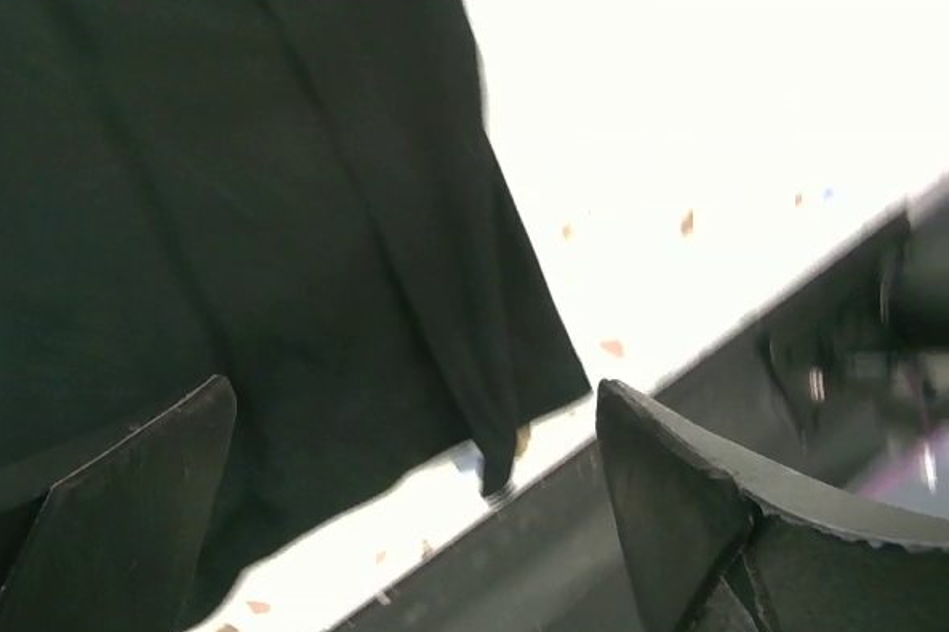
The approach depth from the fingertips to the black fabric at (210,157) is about 0.119 metres.
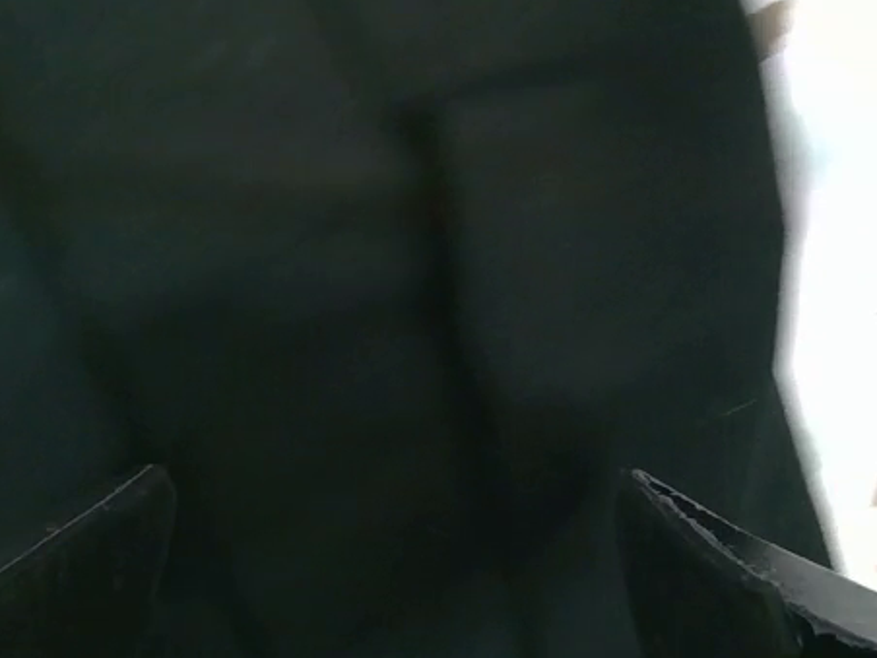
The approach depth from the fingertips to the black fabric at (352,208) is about 0.043 metres.
